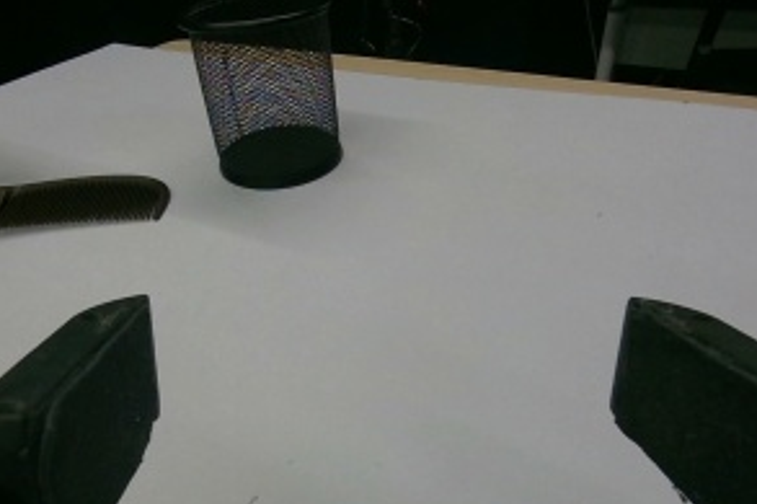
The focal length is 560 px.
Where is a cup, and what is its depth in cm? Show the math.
Location: (269, 89)
Opposite edges: (202, 93), (331, 83)
Size in the image = sqrt((331 - 202)**2 + (93 - 83)**2) = 129 px
True size ~ 7.5 cm
Distance from the camera = focal length * true size / size in the image = 560 * 7.5 / 129 = 32.6 cm
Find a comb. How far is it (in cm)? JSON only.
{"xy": [81, 200], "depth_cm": 35.5}
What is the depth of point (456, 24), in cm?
188.2
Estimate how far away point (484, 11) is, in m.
1.78
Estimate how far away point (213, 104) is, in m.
0.33
